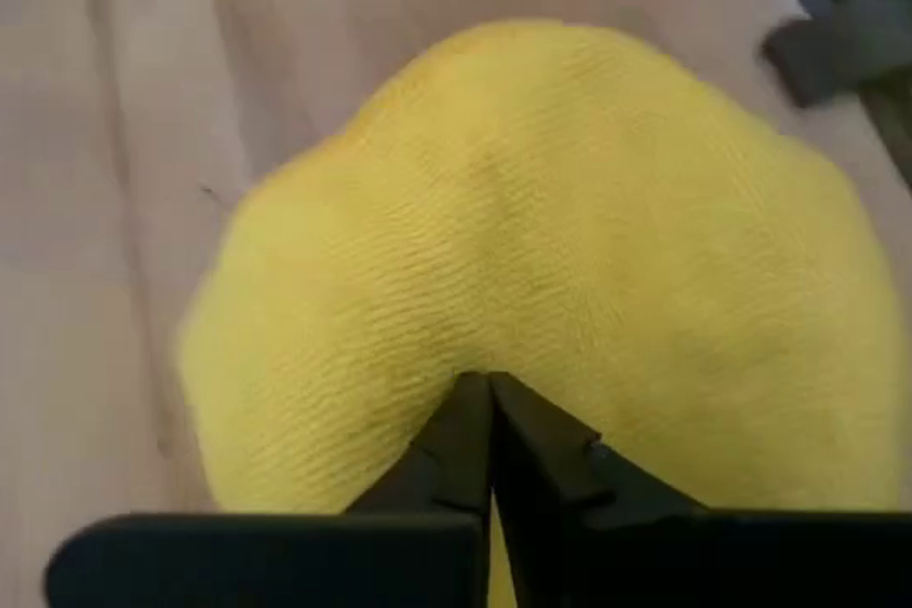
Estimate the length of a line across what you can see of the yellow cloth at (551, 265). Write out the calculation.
Physical span ≈ 14.0 cm
Endpoints: (216, 268), (883, 263)
Span in pixels = √((883 - 216)² + (268 - 263)²) = 667 px
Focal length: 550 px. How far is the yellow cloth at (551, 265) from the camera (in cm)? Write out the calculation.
Depth = focal length × physical span / span in pixels = 550 × 14.0 / 667 = 11.5 cm
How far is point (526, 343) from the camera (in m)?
0.110
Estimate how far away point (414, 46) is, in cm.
19.4
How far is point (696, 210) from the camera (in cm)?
11.5
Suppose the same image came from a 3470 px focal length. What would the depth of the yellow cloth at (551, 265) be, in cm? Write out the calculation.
Depth = focal length × physical span / span in pixels = 3470 × 14.0 / 667 = 72.8 cm
